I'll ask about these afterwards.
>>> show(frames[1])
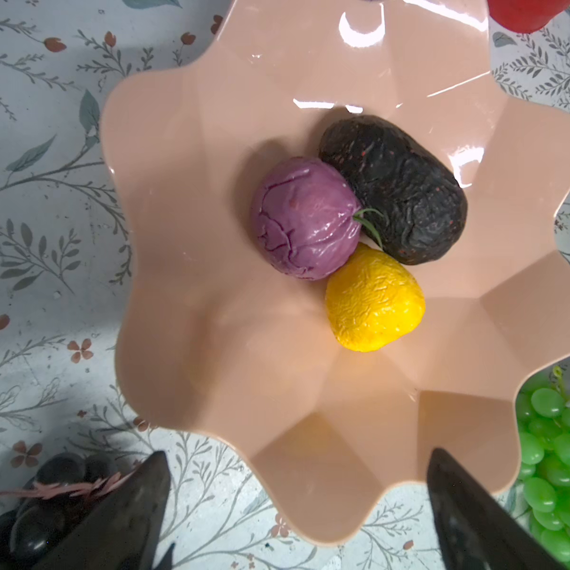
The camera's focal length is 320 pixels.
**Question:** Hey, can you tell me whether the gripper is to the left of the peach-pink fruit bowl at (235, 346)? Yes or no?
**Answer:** No

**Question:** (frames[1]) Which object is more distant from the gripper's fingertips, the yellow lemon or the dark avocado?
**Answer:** dark avocado

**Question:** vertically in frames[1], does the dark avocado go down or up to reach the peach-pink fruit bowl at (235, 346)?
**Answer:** down

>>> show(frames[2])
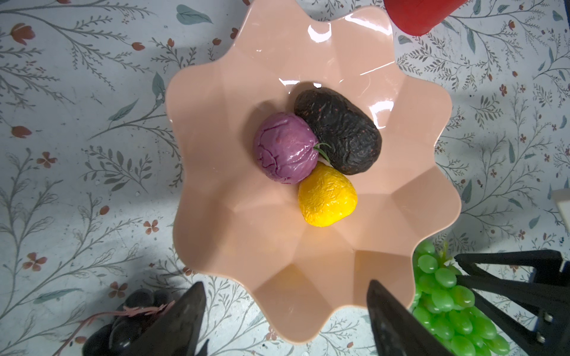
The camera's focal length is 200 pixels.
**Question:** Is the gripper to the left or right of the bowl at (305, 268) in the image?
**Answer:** left

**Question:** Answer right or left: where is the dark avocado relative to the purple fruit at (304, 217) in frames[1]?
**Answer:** right

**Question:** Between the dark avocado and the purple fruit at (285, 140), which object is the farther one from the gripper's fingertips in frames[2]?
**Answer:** dark avocado

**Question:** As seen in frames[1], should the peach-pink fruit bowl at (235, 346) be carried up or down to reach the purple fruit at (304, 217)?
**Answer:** up

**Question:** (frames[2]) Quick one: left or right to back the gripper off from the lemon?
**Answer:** left

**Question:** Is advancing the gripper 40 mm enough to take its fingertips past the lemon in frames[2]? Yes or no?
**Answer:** No

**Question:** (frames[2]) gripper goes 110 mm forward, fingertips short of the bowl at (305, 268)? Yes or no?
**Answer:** No

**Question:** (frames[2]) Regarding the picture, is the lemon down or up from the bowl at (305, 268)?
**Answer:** up

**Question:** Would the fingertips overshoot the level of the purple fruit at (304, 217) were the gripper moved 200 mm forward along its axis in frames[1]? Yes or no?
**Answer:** Yes

